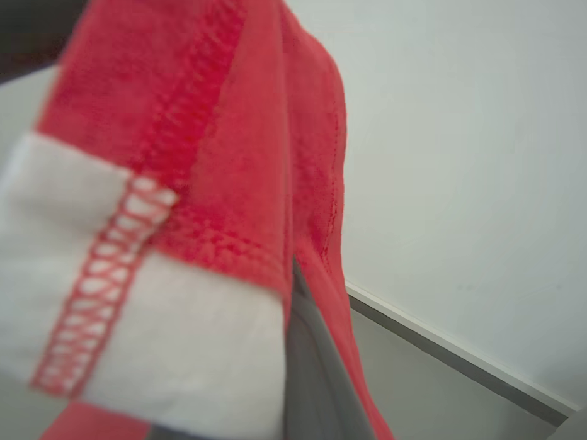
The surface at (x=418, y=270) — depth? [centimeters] about 62.4 centimeters
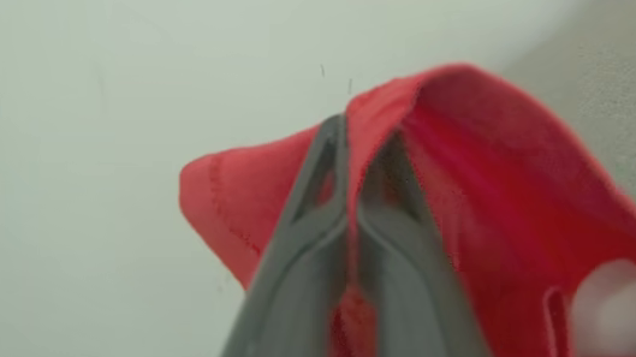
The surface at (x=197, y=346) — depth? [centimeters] about 71.6 centimeters
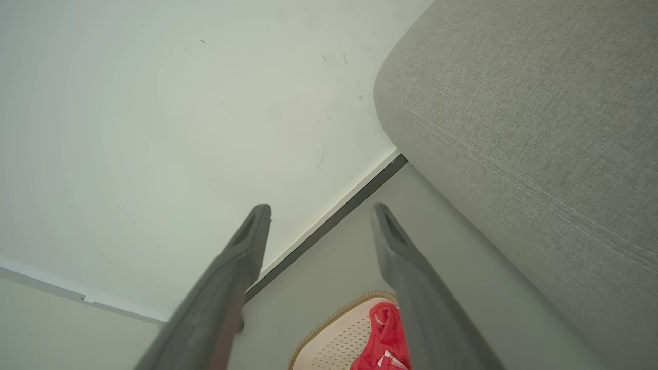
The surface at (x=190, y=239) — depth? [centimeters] about 77.9 centimeters
